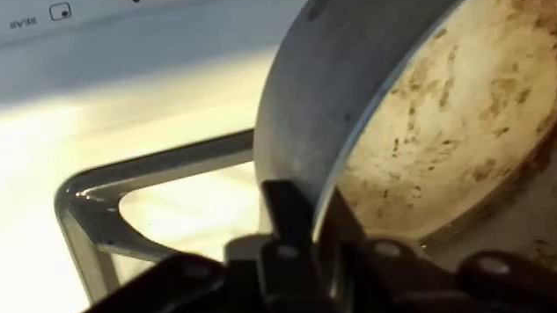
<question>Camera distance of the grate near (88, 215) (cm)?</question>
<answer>28 cm</answer>
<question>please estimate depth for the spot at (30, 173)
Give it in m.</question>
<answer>0.26 m</answer>
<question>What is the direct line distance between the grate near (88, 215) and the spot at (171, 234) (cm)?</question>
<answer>7 cm</answer>
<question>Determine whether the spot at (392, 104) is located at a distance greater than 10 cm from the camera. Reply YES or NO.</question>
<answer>YES</answer>
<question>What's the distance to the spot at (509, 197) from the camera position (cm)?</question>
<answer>26 cm</answer>
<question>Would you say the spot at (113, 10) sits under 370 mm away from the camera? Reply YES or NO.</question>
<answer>YES</answer>
